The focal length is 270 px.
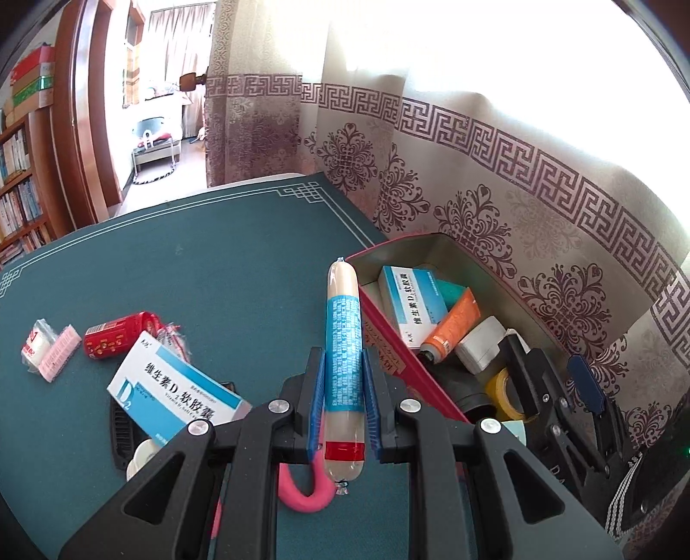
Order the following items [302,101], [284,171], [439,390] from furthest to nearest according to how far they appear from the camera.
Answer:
[284,171] → [302,101] → [439,390]

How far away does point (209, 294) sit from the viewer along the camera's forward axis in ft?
0.887

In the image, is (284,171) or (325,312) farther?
(284,171)

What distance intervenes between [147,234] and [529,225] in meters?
0.504

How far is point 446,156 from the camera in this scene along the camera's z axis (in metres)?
0.290

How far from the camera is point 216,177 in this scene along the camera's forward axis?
19.87 inches

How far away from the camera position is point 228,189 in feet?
1.405

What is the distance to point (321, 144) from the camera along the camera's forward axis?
1.500ft

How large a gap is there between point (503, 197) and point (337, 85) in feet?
1.066

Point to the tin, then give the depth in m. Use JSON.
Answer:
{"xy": [387, 344], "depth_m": 0.211}

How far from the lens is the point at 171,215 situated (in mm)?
357

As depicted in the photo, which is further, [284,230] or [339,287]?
[284,230]

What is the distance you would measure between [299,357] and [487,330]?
0.198 meters

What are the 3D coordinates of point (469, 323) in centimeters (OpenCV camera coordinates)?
(13.0, 3.6, 24.4)

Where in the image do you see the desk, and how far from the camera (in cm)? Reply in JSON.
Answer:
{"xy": [215, 267], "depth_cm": 29.9}

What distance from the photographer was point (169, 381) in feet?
0.495

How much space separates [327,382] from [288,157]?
551 mm

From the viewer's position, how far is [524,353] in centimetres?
19.5

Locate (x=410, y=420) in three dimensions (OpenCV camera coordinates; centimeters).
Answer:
(2.1, 4.0, 7.2)
